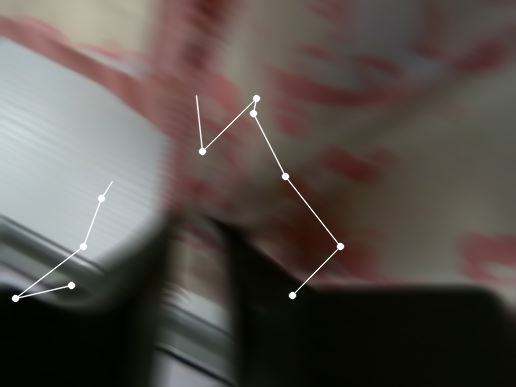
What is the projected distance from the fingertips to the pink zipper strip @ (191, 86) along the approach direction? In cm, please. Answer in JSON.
{"result_cm": 0.8}
